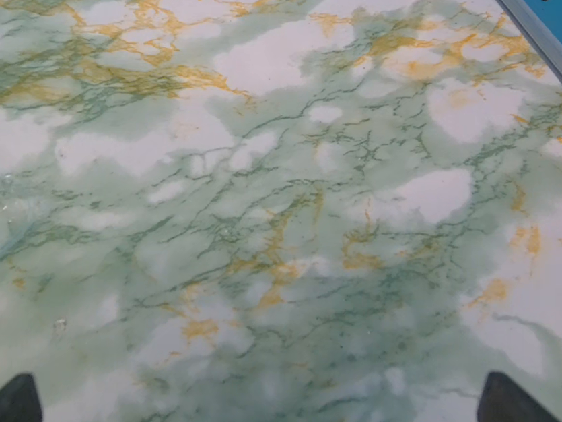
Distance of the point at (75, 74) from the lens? I'd estimate 23.0 centimeters.
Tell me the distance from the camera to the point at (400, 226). Close to 21.1 centimeters.
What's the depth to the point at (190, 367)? It's roughly 16.8 centimeters from the lens.
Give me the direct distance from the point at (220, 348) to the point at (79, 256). roughly 6.7 centimeters
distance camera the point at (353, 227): I'd say 20.7 centimeters.
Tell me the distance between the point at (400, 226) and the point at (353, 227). Around 2.2 centimeters.
